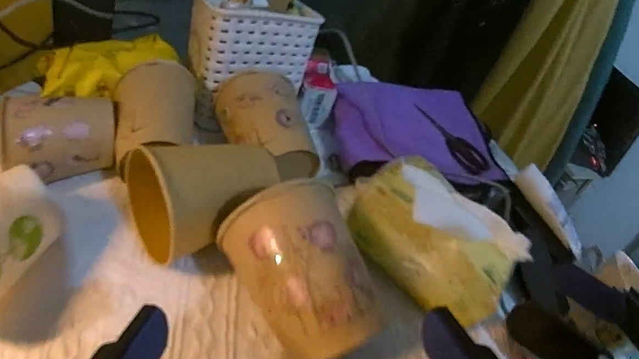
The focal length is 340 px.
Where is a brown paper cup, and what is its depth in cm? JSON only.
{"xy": [289, 247], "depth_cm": 15.7}
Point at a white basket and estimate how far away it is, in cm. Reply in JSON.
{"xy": [228, 41], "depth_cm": 23.9}
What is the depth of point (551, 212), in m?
0.280
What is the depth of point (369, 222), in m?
0.217
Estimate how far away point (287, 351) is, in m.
0.159
